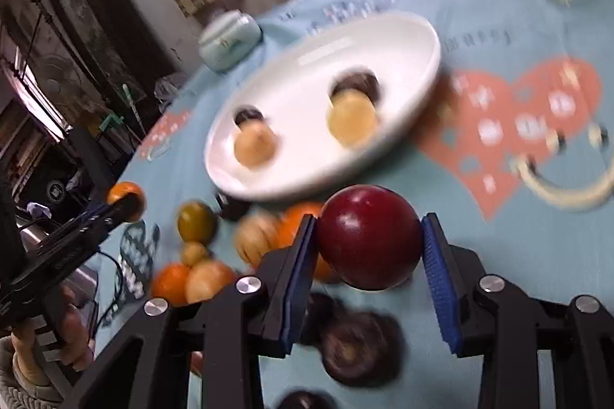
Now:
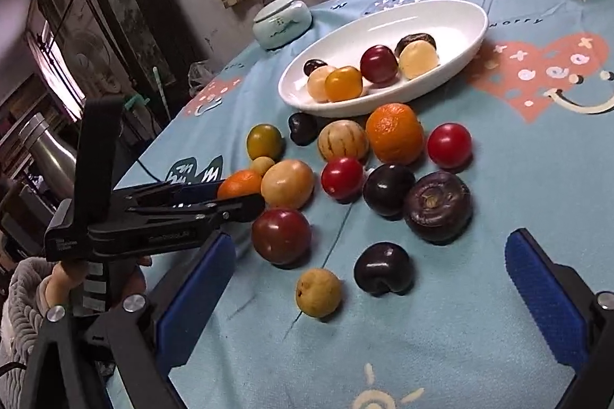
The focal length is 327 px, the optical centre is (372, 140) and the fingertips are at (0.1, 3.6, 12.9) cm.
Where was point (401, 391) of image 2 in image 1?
out of view
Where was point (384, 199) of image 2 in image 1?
[302, 335]
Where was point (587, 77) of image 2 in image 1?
[571, 137]
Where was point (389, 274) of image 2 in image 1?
out of view
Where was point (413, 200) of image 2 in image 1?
[329, 345]
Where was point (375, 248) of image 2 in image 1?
[292, 396]
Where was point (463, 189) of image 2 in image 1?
[386, 337]
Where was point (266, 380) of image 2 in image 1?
out of view
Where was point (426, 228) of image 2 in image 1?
[345, 378]
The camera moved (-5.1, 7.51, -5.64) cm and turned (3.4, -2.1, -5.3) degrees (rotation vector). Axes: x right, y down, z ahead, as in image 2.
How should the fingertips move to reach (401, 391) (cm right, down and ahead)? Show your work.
In image 1: out of view, so can't triangulate
Depth by eye ~ 11.9 cm
Right of the camera ~ 1.4 cm
Down from the camera ~ 11.7 cm
From the fingertips = (right, down, depth) - fingertips = (1.4, 11.7, 11.9) - (0.1, 3.6, 12.9) = (1.3, 8.1, -1.0) cm
Would the fingertips close on that exact spot? no
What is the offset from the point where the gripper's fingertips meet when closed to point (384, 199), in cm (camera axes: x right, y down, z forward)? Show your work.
In image 1: (302, 335)
Lens distortion: too large to triangulate
Depth by eye ~ 20.4 cm
Right of the camera = (x - centre x) * depth / focal length = (384 - 372) * 20.4 / 327 = 0.7 cm
Down from the camera = (y - centre y) * depth / focal length = (199 - 140) * 20.4 / 327 = 3.7 cm
From the fingertips = (right, down, depth) - fingertips = (0.7, 3.7, 20.4) - (0.1, 3.6, 12.9) = (0.6, 0.1, 7.5) cm
Would the fingertips close on that exact spot? no
